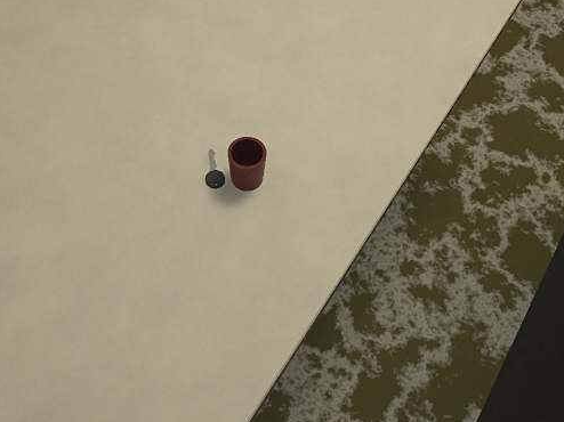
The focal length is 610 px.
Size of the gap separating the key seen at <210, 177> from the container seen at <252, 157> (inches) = 0.3
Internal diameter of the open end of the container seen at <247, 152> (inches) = 1.5
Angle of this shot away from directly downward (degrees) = 28
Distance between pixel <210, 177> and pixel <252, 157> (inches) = 2.2
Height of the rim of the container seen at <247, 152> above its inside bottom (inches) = 1.9
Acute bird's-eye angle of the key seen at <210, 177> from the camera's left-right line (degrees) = 72
